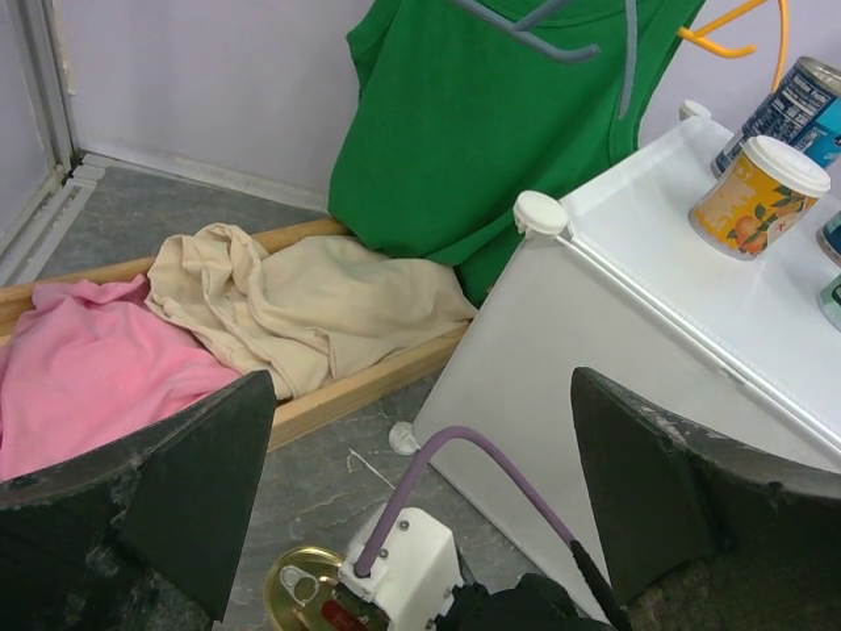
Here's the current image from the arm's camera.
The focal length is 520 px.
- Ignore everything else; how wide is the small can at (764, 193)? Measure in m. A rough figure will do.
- To fit around the small can at (764, 193), the fingers should spread 0.06 metres.
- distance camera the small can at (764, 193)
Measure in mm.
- From where the picture was taken, the small can at (764, 193) is about 368 millimetres away.
